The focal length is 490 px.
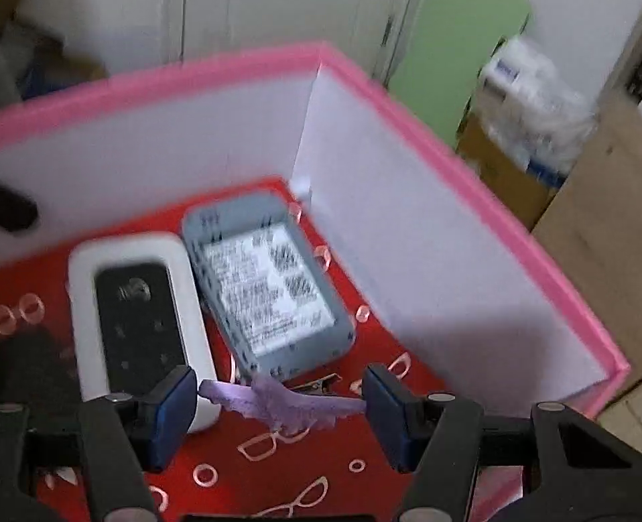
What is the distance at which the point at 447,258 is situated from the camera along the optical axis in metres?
0.221

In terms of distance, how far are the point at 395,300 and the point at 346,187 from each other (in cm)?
6.5

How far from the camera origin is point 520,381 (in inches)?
8.07

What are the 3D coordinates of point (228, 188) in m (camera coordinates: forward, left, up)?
(0.284, 0.053, 0.042)

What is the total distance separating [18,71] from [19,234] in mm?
927

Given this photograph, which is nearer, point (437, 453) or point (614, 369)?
point (437, 453)

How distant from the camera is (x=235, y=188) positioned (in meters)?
0.286

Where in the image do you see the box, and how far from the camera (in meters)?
[417, 229], 0.231 meters

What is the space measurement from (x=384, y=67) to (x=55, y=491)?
6.061 feet

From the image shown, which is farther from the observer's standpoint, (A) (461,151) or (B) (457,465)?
(A) (461,151)

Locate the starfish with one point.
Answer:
(276,403)

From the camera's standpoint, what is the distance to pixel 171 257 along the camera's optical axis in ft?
0.791

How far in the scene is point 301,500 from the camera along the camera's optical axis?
0.189 metres

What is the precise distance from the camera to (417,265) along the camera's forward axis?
239 mm

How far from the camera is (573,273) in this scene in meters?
1.090

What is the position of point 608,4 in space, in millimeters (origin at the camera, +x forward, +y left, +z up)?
(1049, -785, 683)

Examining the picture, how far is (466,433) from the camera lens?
8.3 cm

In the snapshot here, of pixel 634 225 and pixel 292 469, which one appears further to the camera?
pixel 634 225

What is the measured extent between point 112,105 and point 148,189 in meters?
0.059
